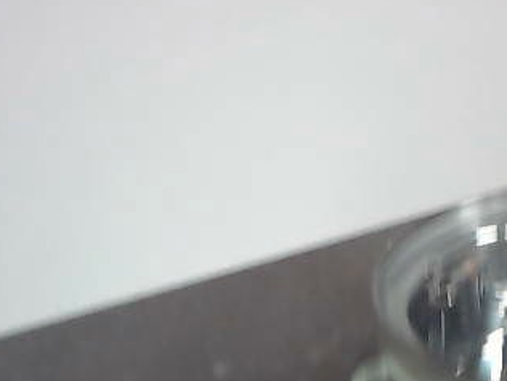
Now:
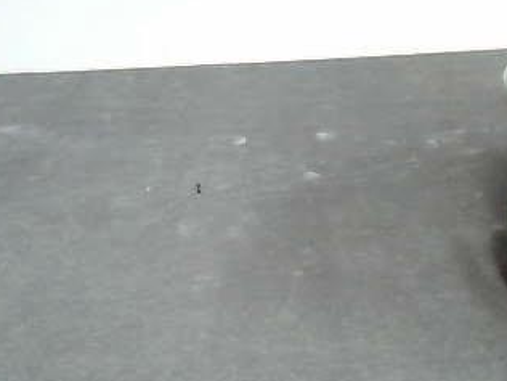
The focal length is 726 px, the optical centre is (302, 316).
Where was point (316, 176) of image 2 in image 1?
out of view
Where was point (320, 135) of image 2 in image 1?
[217, 371]
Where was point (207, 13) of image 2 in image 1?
[91, 266]
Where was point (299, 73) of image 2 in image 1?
[185, 300]
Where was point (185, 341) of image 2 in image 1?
out of view
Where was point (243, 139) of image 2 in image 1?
out of view
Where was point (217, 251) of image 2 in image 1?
out of view
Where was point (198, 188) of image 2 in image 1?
out of view
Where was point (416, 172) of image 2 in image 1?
out of view
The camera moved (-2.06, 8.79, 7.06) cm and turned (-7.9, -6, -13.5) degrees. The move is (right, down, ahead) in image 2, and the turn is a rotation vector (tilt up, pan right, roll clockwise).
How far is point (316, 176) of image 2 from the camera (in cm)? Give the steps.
Same point in image 1: out of view, so can't triangulate
Depth by eye ≈ 49.5 cm
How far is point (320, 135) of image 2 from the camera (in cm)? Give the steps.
Same point in image 1: (217, 371)
Lens distortion: small
Without the rotation = (217, 371) rotated by (7.9, 6, 13.5) degrees = (294, 259)
Parallax in y = 259 − 135 = 124 px
Pixels from centre = 259 − 316 = -57 px
Depth = (focal length × move down − pixels from centre × move ahead) / parallax = (726 × 8.79 − (-57) × 7.06) / 124 = (6381.54 − (-402.42)) / 124 = 6783.96 / 124 = 54.7 cm
